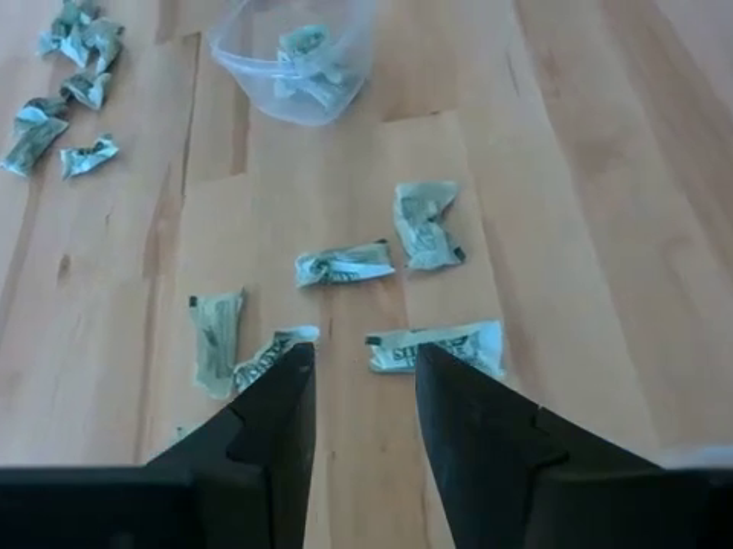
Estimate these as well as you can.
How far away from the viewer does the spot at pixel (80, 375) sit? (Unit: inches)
The spot at pixel (80, 375) sits 10.7 in from the camera.
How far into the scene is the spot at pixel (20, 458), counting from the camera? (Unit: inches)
The estimated depth of the spot at pixel (20, 458) from the camera is 10.0 in.
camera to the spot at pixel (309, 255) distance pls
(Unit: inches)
The spot at pixel (309, 255) has a depth from the camera of 10.5 in.
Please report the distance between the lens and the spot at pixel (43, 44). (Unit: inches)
Seen from the camera, the spot at pixel (43, 44) lies at a depth of 17.4 in.
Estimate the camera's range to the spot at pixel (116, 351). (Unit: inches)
The spot at pixel (116, 351) lies at roughly 10.9 in from the camera.
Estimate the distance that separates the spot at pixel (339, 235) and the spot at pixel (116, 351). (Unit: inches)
The estimated distance from the spot at pixel (116, 351) to the spot at pixel (339, 235) is 5.8 in.
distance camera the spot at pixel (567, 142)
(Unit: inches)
The spot at pixel (567, 142) lies at roughly 11.7 in from the camera.
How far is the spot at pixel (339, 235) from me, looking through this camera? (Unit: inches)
The z-distance from the camera to the spot at pixel (339, 235) is 11.4 in.
